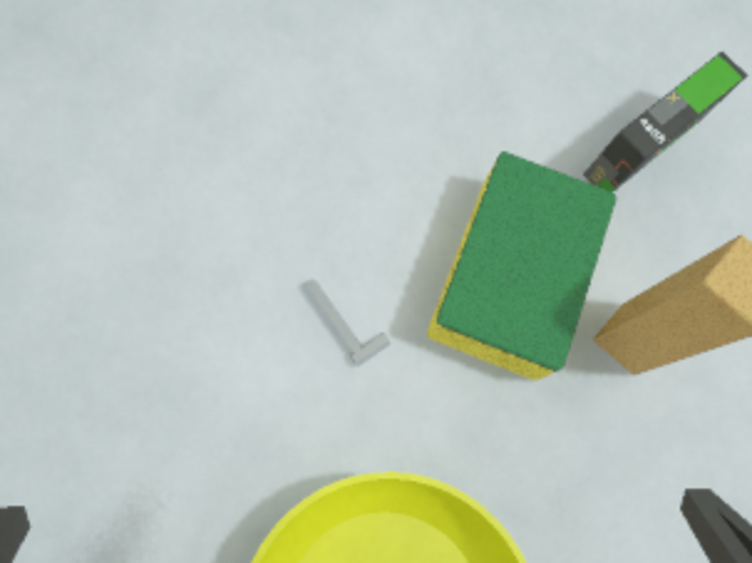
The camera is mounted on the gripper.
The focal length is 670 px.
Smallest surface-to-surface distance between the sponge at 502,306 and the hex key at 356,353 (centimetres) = 2.0
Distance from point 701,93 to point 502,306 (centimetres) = 15.7
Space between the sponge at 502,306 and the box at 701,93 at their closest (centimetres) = 1.8
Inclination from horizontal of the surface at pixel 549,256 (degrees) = 0
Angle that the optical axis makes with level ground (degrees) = 73
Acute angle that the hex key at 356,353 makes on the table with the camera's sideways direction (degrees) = 55
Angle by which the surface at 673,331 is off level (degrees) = 90
